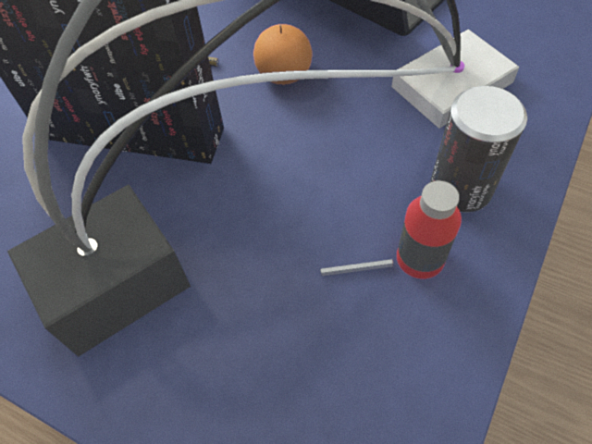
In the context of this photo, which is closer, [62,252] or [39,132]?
[39,132]

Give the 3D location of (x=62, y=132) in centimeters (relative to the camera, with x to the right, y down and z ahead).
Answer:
(-26.6, -10.2, 63.6)

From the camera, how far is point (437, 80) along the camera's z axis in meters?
0.643

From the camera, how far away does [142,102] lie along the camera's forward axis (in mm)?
559

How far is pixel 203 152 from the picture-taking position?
610 millimetres

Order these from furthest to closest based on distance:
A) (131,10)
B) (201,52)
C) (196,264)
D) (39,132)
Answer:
(196,264)
(131,10)
(201,52)
(39,132)

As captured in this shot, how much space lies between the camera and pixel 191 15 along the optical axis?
0.500m

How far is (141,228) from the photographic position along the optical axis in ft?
1.626

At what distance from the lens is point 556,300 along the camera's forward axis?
1.197m

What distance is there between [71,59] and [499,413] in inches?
40.09

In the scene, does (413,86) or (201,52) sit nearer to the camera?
(201,52)

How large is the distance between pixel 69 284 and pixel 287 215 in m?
0.225

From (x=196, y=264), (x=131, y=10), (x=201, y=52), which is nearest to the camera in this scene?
(x=201, y=52)

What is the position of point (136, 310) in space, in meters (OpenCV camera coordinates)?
(-0.148, 0.082, 0.517)

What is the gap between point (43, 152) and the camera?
0.367 m

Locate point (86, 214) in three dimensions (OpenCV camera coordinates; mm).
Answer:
(-169, -6, 449)

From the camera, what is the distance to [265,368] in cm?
50.3

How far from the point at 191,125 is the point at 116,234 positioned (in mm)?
147

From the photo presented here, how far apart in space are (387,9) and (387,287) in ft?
1.177

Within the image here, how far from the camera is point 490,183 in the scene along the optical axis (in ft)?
1.761

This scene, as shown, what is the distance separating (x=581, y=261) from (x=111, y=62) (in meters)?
1.110

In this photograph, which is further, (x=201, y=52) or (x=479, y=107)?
(x=479, y=107)

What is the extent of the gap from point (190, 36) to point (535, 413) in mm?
964
